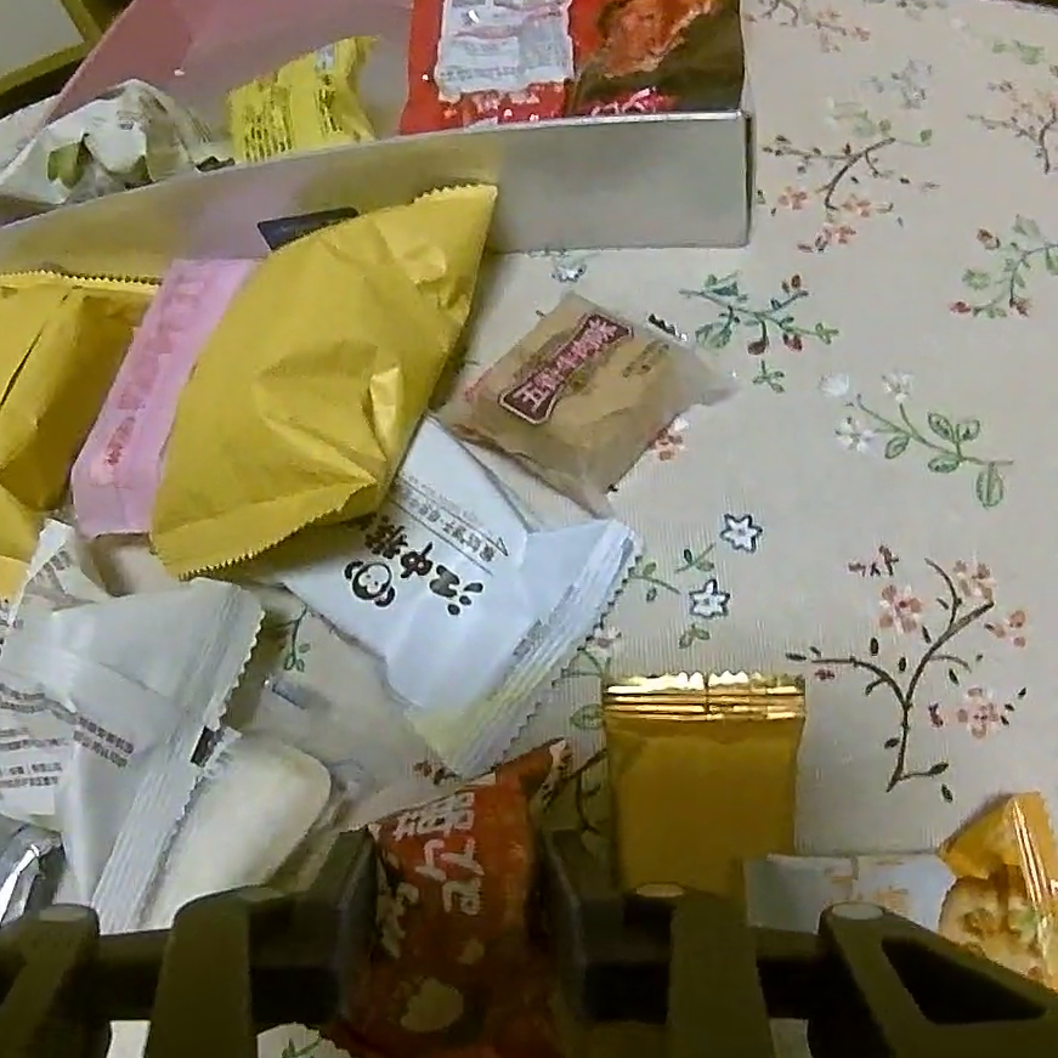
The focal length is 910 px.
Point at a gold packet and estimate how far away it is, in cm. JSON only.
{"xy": [708, 781], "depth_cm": 16.8}
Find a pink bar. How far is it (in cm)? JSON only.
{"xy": [135, 405], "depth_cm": 22.5}
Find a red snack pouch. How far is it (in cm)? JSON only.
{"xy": [453, 914], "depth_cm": 12.4}
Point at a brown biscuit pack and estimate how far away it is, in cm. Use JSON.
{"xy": [586, 391], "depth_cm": 19.3}
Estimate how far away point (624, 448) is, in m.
0.20
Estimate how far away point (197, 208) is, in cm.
23.6
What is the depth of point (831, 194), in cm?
23.0
